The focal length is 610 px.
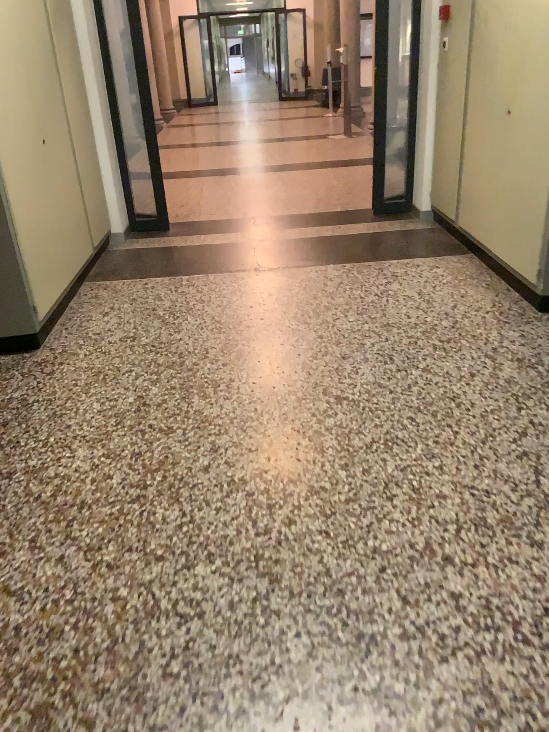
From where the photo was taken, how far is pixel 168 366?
297cm

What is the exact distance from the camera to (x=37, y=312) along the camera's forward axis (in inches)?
124

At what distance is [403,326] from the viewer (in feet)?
10.6

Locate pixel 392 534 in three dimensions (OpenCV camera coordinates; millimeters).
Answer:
(365, 545, 1874)

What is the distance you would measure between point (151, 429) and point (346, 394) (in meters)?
0.84

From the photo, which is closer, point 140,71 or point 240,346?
point 240,346

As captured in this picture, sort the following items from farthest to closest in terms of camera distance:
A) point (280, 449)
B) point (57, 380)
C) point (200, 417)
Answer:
point (57, 380) → point (200, 417) → point (280, 449)

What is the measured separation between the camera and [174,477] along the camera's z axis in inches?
86.5

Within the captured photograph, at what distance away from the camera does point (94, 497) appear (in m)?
2.12

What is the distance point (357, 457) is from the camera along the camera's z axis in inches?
88.2

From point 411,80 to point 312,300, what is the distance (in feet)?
7.85

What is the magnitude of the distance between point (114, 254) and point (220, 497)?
3.01 meters

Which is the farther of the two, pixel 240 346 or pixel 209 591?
pixel 240 346

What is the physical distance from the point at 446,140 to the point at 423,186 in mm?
575

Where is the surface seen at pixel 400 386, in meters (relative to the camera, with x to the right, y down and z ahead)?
(0.56, 0.12, 2.67)

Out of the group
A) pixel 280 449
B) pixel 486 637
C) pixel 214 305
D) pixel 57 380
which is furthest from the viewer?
pixel 214 305

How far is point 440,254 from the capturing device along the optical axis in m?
4.24

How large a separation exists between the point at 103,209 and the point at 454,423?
337cm

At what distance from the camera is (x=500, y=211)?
3.55m

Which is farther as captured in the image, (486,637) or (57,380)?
(57,380)

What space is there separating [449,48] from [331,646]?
4.01 m

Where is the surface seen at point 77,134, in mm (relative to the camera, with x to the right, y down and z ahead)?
(-1326, -1512, 4109)

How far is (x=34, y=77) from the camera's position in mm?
3238
